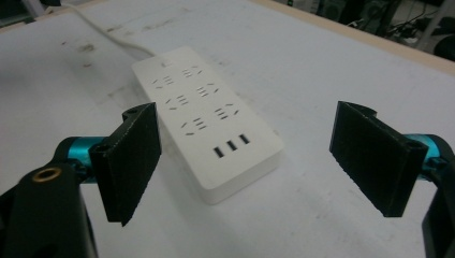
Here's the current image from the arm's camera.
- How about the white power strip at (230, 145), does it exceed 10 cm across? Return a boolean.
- False
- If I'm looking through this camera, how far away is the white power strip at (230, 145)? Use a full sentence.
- The distance between the lens and the white power strip at (230, 145) is 8.5 in.
